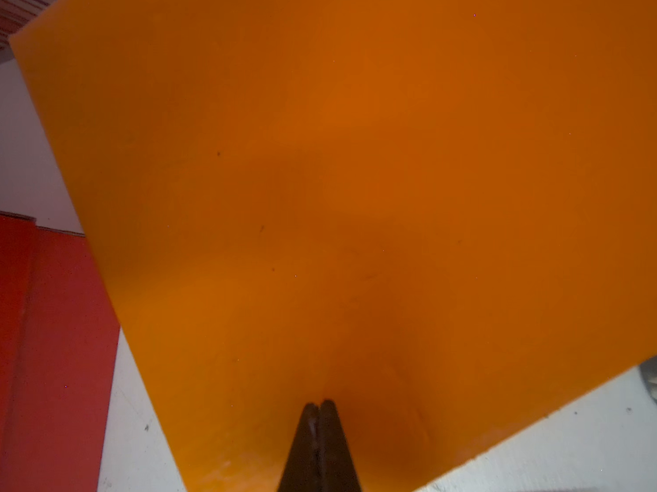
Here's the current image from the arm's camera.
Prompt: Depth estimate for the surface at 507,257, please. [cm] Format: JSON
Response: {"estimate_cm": 10.5}

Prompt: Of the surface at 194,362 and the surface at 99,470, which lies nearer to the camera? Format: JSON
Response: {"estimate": "surface at 194,362"}

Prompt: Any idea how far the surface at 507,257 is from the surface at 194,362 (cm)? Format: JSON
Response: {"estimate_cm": 12.5}

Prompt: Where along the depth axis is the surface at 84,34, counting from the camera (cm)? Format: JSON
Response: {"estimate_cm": 14.8}

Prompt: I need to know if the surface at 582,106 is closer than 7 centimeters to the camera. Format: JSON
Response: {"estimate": false}

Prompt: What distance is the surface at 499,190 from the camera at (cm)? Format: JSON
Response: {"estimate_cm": 10.8}

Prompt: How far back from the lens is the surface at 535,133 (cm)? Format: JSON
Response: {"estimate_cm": 10.9}

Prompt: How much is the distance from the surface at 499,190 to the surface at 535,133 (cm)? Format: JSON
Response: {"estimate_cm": 2.3}

